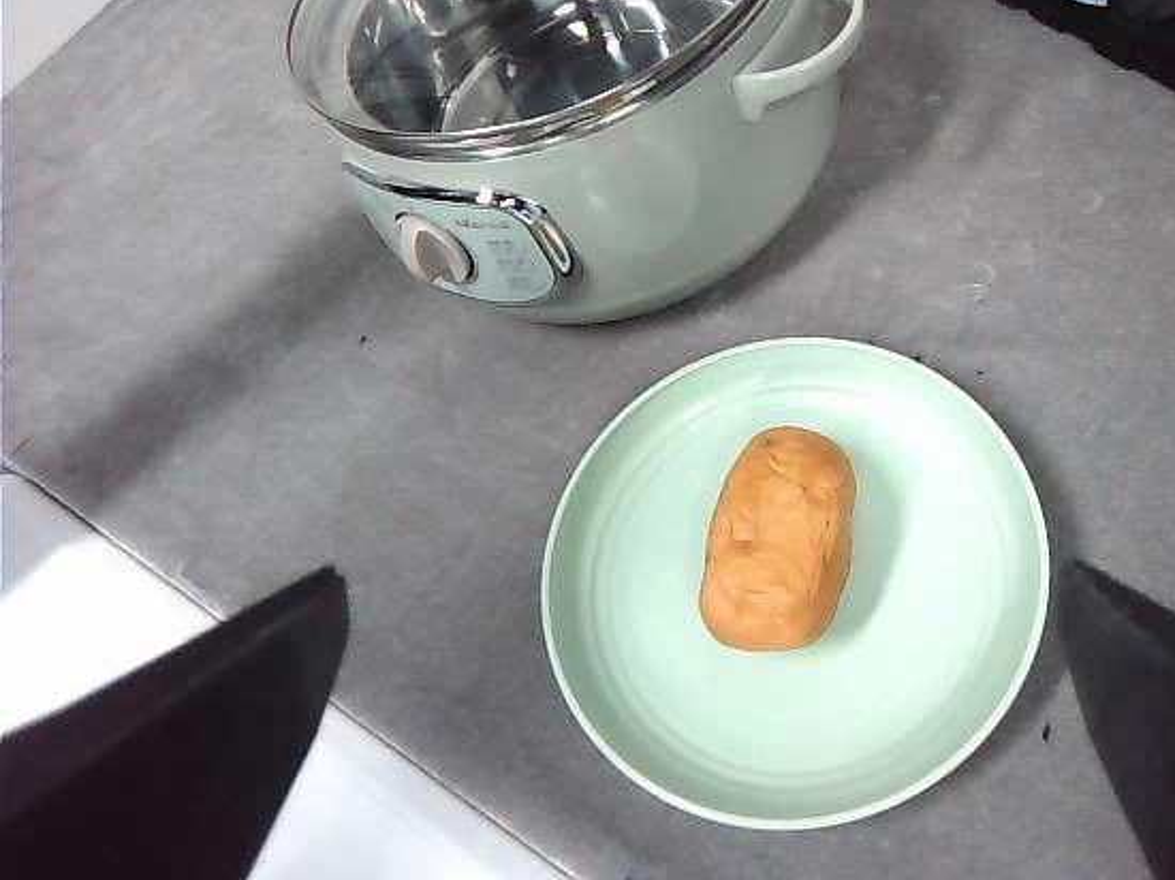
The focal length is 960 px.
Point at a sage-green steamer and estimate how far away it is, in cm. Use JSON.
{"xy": [644, 218], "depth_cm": 41.0}
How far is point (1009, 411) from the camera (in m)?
0.414
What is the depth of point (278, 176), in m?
0.626
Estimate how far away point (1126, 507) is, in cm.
38.0
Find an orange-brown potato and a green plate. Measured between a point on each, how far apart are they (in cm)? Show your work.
Orange-brown potato: pixel (780, 535), depth ≈ 35.1 cm
Green plate: pixel (644, 676), depth ≈ 38.3 cm
Offset in the image plane ≈ 8.0 cm
Depth offset = 38.3 − 35.1 = 3.2 cm
Straight-line distance = √(offset in the image plane² + depth offset²) = √(8.0² + 3.2²) = 8.6 cm
